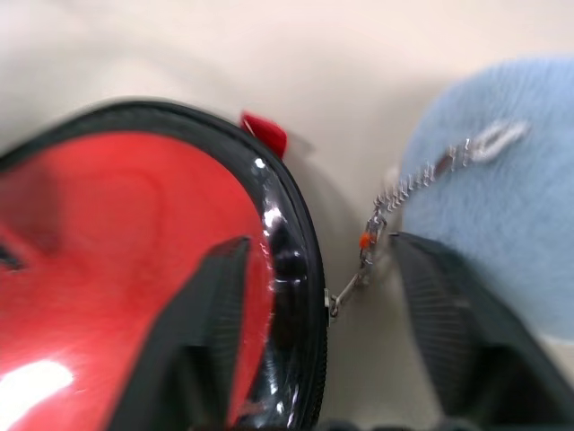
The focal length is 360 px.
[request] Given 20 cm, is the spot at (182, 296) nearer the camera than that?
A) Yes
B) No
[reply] A)
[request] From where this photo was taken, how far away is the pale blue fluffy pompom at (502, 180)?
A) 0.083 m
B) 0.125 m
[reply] A)
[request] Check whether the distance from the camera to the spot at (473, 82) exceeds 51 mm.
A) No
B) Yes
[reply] B)
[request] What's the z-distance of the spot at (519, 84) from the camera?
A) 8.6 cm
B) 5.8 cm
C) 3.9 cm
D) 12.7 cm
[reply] A)
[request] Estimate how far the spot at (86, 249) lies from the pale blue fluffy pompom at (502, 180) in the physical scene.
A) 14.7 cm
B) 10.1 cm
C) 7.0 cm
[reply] A)
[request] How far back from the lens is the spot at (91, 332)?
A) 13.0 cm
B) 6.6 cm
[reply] A)
